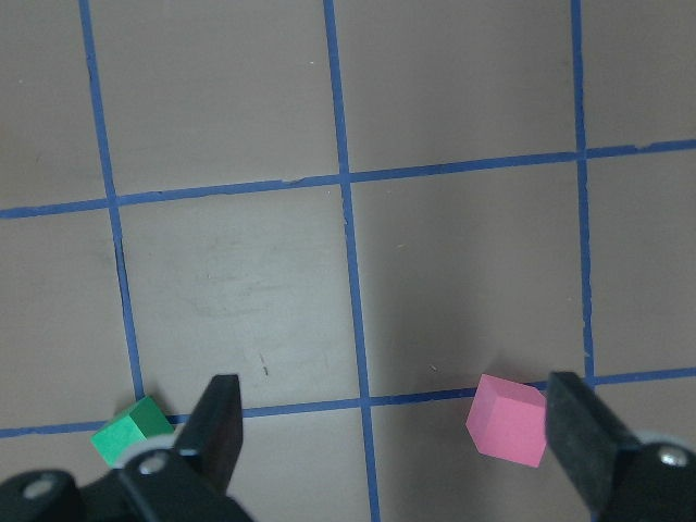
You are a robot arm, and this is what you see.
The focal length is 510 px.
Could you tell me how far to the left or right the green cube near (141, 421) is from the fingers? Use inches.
9.1 in left
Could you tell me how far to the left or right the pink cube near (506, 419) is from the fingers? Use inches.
4.7 in right
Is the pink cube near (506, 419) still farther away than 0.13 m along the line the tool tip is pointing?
yes
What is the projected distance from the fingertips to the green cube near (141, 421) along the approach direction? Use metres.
approximately 0.307 m
